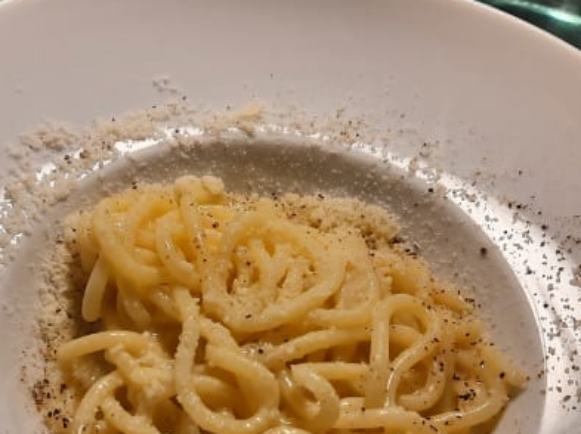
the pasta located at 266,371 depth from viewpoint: 354 millimeters
